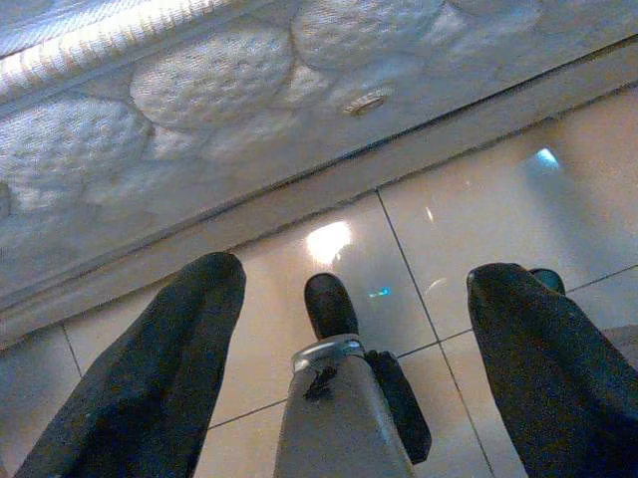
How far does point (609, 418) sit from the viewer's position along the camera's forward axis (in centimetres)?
5.7

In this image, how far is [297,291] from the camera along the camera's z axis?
0.649 m

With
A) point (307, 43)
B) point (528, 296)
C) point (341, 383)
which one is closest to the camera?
point (528, 296)

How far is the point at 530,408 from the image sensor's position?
0.075 metres

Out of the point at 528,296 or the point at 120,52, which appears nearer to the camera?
the point at 528,296

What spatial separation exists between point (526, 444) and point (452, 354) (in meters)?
0.599

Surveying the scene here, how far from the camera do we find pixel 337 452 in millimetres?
188

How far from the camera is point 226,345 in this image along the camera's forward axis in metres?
0.092

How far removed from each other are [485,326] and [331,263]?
1.803 ft

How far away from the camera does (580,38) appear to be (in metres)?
0.265

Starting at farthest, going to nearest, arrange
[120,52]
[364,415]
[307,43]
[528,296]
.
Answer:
[364,415]
[307,43]
[120,52]
[528,296]

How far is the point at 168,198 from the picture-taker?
0.250 meters

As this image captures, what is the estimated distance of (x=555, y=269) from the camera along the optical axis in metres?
0.626

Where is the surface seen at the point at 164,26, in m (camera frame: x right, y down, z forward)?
(-0.049, -0.066, 0.125)

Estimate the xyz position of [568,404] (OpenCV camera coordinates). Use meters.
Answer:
(0.039, 0.026, 0.064)

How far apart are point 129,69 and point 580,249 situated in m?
0.675

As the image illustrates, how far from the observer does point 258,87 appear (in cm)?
17.1

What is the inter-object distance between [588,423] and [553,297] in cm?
2.7

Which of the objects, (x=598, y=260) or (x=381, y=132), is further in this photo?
(x=598, y=260)

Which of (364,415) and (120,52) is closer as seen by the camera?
(120,52)

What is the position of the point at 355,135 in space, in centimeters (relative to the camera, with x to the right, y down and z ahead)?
(2.2, -7.0, 27.5)

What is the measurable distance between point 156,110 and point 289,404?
0.625 feet

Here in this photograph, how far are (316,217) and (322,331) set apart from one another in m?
0.176
